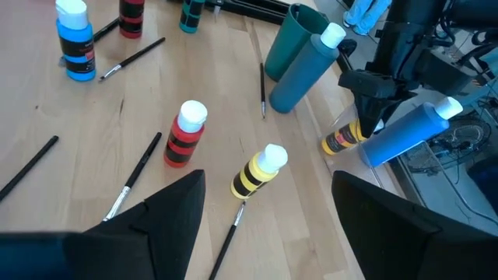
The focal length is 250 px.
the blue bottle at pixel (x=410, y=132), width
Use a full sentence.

Edge to edge, the blue bottle at pixel (x=410, y=132) spans 2.0 in.

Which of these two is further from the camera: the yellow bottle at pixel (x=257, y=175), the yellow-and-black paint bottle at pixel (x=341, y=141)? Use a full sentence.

Comparing the yellow bottle at pixel (x=257, y=175) with the yellow-and-black paint bottle at pixel (x=341, y=141), the object at greater depth is the yellow-and-black paint bottle.

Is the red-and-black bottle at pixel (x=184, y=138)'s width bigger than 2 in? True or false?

False.

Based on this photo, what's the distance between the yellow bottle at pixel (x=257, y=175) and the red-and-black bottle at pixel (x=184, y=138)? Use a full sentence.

The vector from the yellow bottle at pixel (x=257, y=175) to the red-and-black bottle at pixel (x=184, y=138) has a length of 3.5 in.

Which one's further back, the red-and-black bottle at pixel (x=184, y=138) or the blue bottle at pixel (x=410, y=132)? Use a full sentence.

Of the red-and-black bottle at pixel (x=184, y=138) and the blue bottle at pixel (x=410, y=132), the camera is farther from the blue bottle.

